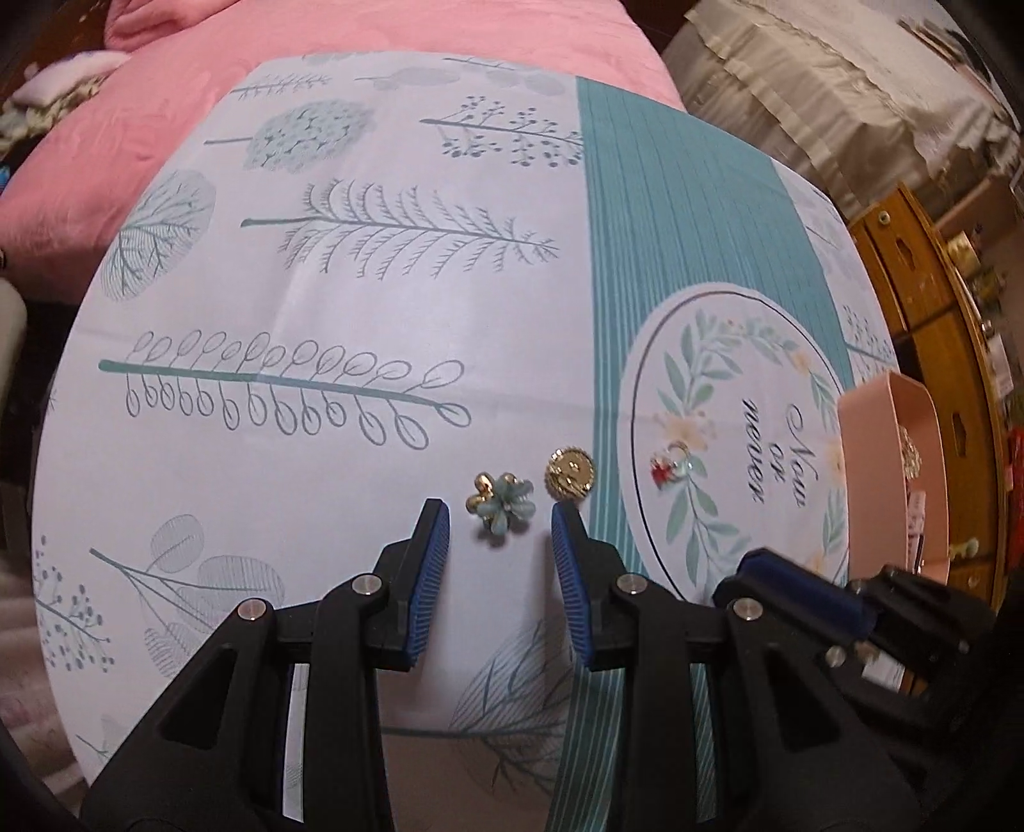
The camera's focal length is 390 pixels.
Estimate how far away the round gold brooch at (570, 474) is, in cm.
15.3
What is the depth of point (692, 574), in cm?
14.3
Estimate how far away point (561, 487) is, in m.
0.14
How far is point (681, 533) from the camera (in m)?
0.15
